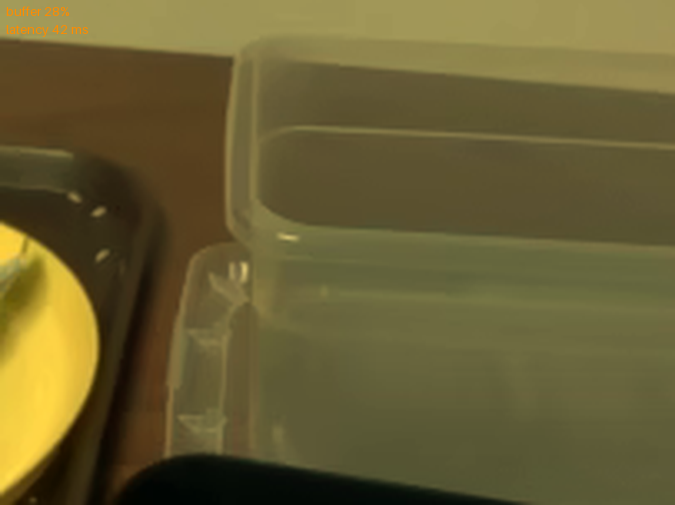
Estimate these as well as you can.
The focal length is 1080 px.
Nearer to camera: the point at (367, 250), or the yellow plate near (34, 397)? The point at (367, 250)
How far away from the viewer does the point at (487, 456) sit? 344 mm
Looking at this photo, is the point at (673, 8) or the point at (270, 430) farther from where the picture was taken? The point at (673, 8)
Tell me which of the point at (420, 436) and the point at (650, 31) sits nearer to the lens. The point at (420, 436)
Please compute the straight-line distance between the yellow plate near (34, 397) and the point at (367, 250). 136 mm
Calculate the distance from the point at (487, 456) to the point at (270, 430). 68 mm
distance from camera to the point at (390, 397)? 328 mm
